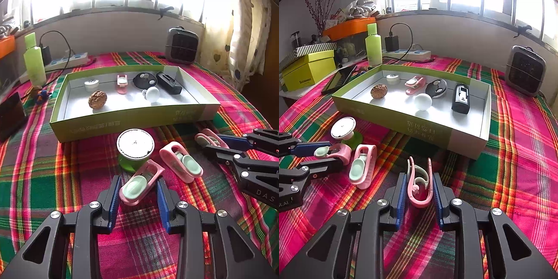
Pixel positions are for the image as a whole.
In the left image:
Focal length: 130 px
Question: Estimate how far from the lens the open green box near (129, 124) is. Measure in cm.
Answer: about 16.0cm

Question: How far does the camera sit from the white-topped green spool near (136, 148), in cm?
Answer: about 11.5cm

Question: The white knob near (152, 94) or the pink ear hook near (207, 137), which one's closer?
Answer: the pink ear hook

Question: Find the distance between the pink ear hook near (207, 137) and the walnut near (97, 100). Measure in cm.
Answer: about 15.7cm

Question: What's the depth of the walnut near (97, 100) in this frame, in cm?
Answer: about 17.5cm

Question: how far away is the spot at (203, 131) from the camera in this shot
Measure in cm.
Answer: about 16.6cm

